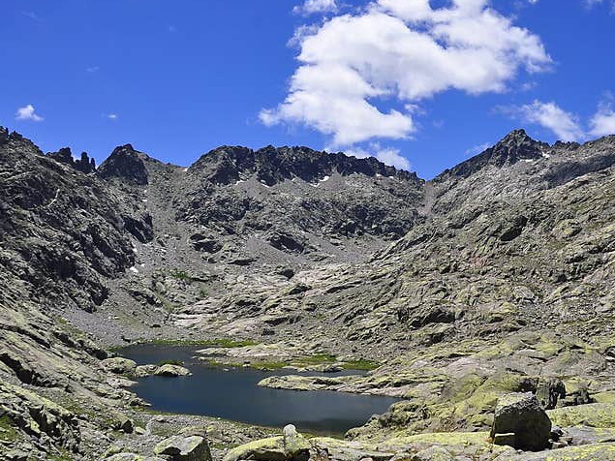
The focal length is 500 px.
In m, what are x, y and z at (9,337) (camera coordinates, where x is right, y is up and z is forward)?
(-45.57, -16.50, 76.04)

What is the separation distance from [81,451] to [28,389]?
21.4 meters

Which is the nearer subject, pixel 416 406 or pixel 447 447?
pixel 447 447

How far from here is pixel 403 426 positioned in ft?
213

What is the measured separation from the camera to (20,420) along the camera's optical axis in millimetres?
41894

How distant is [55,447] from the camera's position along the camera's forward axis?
41956 millimetres

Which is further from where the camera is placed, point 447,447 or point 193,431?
point 193,431

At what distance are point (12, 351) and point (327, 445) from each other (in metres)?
60.2

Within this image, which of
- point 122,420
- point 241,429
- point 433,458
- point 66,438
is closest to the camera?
point 433,458

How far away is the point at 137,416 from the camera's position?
77271 millimetres

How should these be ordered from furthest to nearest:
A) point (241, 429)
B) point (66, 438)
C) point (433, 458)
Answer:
point (241, 429)
point (66, 438)
point (433, 458)

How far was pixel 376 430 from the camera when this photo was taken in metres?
69.5

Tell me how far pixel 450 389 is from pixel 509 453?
4821 cm

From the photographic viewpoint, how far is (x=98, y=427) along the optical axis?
59330 mm

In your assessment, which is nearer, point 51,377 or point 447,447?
point 447,447

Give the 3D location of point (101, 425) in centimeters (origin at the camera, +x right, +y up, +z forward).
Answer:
(-2550, -2425, 6073)

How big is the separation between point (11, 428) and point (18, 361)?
1295 inches

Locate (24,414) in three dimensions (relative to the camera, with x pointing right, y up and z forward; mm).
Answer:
(-25053, -16428, 43682)

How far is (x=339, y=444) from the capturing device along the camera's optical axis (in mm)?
30015

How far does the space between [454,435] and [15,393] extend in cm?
4216

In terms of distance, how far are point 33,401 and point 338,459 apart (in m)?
37.2

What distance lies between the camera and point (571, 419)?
104 feet

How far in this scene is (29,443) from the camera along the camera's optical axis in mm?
38222
